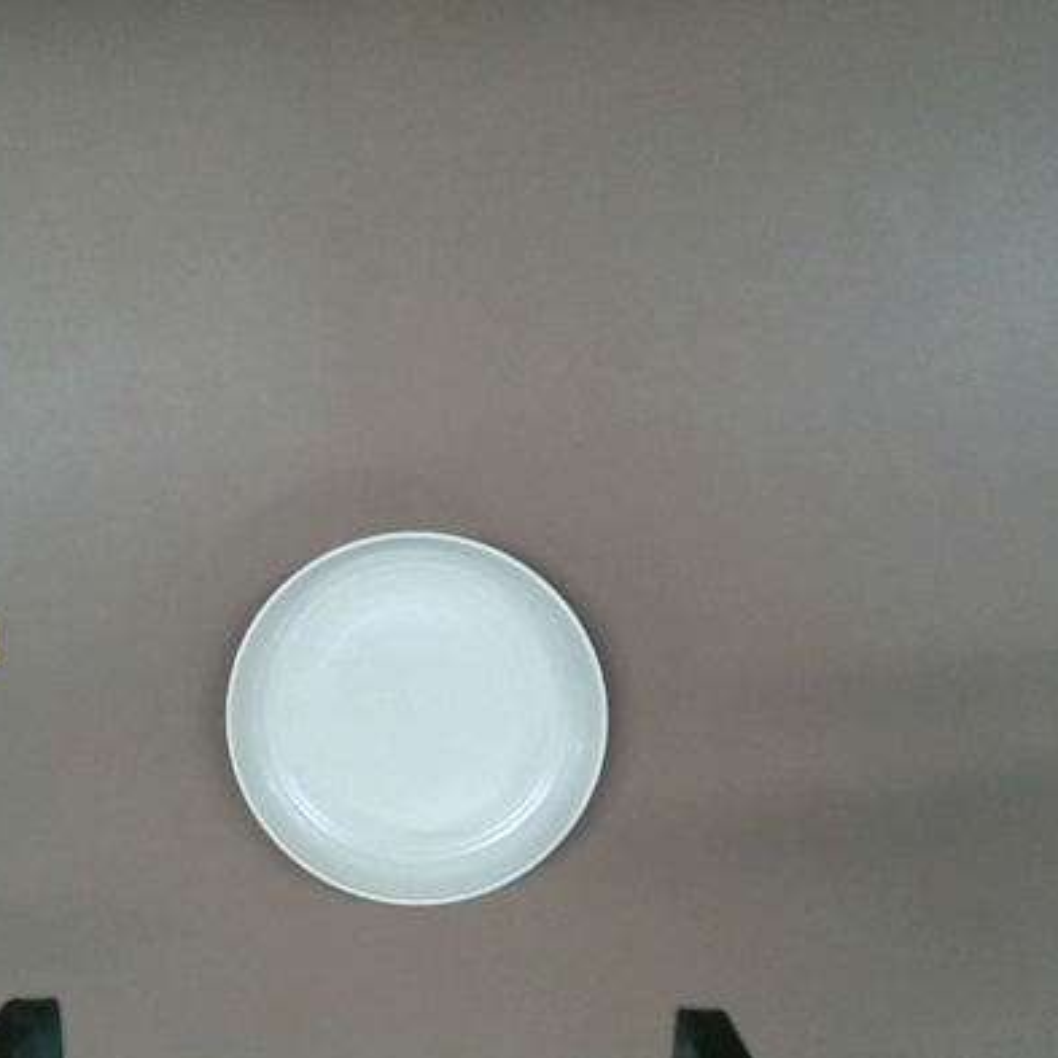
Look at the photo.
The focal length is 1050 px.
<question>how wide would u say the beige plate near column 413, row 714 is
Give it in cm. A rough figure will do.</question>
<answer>20 centimeters</answer>
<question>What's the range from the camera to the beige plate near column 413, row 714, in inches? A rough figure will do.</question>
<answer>22 inches</answer>
